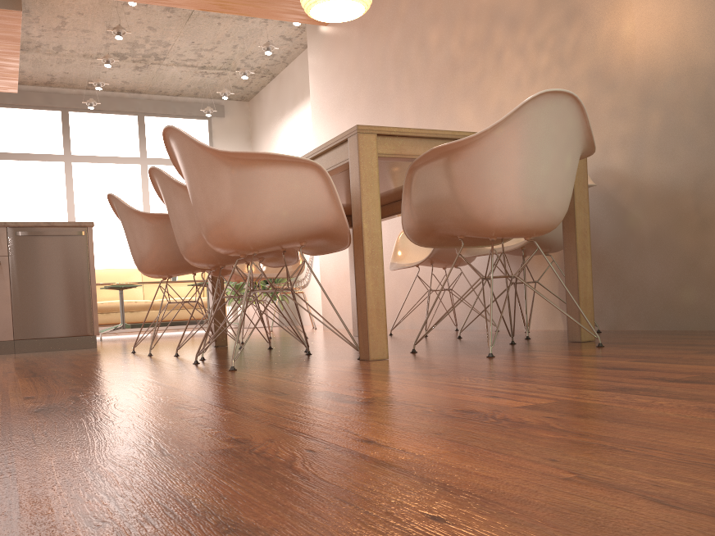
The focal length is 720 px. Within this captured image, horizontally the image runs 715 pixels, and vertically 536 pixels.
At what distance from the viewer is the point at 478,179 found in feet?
8.14

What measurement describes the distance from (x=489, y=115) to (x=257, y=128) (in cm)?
664

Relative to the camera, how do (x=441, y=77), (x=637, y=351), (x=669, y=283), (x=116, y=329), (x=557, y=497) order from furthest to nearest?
(x=116, y=329) → (x=441, y=77) → (x=669, y=283) → (x=637, y=351) → (x=557, y=497)

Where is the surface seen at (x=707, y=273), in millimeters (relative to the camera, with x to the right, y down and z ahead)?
(1556, 28, 3287)

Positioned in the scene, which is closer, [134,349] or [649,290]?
[649,290]

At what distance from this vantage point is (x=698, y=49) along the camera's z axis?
3.34 metres

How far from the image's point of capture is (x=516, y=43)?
4443mm

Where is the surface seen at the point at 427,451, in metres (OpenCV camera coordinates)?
(0.09, 0.23, 0.90)

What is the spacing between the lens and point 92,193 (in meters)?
10.0

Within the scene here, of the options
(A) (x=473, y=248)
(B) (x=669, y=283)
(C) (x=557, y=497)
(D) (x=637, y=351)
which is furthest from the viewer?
(A) (x=473, y=248)

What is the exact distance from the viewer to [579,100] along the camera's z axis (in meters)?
2.48

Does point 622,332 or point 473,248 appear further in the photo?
point 473,248

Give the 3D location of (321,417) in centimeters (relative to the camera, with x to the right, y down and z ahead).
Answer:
(-6, 26, 122)

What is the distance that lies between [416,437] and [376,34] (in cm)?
542

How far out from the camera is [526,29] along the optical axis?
4372 mm

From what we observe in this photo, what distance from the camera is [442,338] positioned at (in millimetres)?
3788

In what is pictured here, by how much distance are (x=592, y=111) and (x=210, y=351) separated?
93.1 inches

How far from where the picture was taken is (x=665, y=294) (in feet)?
11.4

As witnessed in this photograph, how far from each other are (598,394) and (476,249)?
7.95 feet

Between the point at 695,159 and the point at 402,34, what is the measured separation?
2.87 meters

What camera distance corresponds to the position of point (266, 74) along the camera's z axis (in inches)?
393

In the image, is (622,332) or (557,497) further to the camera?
(622,332)

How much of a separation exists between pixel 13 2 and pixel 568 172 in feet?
16.1
